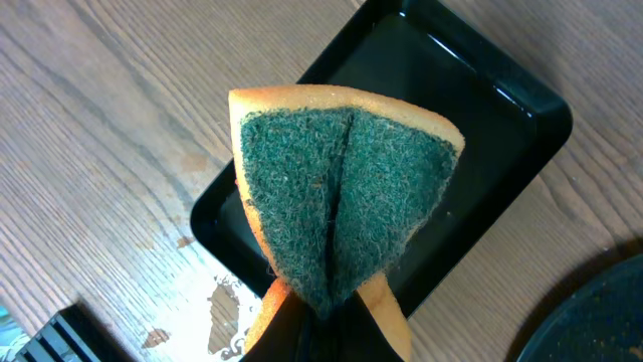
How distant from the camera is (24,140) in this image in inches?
12.69

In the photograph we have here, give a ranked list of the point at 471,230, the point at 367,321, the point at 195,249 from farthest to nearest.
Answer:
the point at 195,249
the point at 471,230
the point at 367,321

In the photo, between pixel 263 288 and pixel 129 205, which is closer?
pixel 263 288

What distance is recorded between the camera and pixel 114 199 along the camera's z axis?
1.028ft

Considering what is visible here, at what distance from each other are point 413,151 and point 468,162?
0.238 meters

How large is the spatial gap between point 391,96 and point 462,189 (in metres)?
0.103

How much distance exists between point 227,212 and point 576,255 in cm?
30.9

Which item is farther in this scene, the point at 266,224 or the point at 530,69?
the point at 530,69

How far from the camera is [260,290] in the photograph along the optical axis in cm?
26.8

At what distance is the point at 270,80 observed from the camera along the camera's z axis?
30.3 centimetres

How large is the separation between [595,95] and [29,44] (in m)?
0.536

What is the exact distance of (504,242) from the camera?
0.930ft

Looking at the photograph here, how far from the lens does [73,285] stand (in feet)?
1.035

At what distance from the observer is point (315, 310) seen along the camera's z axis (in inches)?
2.94

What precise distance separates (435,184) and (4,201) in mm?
426

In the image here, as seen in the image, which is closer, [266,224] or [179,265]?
[266,224]

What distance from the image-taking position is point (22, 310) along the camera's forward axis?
32.0 cm

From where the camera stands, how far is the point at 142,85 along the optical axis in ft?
1.028

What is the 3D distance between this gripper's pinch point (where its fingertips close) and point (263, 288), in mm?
197

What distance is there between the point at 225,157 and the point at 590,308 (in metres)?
0.340

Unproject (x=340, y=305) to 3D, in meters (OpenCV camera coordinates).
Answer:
(0.004, 0.029, 0.076)

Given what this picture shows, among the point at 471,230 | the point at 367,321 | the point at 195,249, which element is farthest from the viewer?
the point at 195,249

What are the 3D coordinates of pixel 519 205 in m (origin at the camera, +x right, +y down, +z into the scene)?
(0.171, 0.021, 0.283)

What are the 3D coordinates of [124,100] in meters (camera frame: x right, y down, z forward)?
(-0.194, -0.079, 0.314)

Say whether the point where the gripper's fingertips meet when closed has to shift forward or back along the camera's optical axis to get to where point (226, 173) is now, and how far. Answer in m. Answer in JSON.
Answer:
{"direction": "forward", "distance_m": 0.176}

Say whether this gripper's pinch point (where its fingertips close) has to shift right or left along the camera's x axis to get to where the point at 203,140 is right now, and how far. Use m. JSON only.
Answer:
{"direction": "left", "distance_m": 0.112}

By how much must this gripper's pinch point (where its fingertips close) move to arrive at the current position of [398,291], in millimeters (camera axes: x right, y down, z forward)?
(66, 62, 189)
